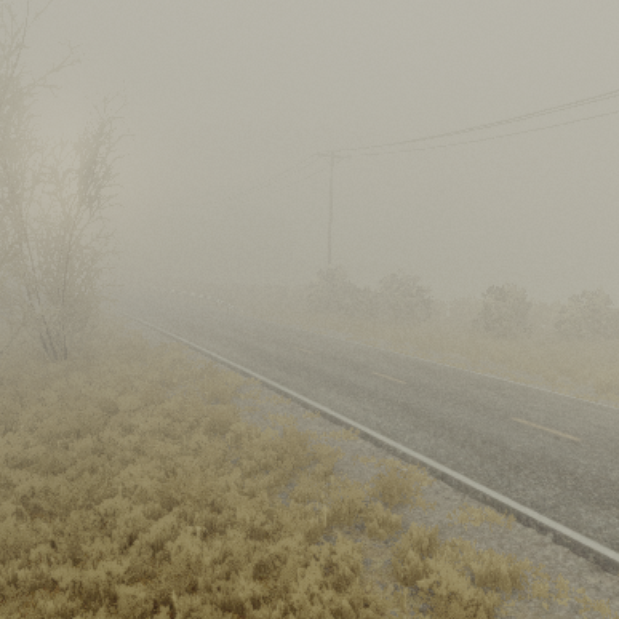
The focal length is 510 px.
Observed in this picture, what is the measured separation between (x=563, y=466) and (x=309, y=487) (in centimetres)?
517

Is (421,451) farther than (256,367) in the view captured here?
No

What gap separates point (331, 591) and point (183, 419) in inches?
324

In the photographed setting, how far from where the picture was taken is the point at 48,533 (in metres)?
8.14

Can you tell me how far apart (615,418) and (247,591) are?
37.4 ft

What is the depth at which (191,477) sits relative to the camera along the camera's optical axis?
401 inches

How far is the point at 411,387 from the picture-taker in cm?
1676

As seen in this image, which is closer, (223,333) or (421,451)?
(421,451)

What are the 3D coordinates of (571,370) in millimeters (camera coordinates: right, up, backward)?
(9052, -2125, -18986)

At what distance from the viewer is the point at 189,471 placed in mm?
10829

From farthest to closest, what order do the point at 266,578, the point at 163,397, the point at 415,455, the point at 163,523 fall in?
the point at 163,397, the point at 415,455, the point at 163,523, the point at 266,578

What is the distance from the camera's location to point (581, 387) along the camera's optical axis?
59.6ft

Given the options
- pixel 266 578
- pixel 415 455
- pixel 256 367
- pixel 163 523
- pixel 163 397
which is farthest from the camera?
pixel 256 367

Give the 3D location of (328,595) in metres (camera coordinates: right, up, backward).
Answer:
(0.21, -3.64, -6.66)

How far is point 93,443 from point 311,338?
1599 cm

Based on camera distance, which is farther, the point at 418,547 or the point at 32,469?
the point at 32,469

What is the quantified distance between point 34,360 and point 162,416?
30.9 feet

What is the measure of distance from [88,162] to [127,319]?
17.7 metres

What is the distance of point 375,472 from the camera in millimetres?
11007

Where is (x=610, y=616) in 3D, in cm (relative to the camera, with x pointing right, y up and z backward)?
(369, -382, -688)

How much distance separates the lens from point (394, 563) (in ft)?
24.3
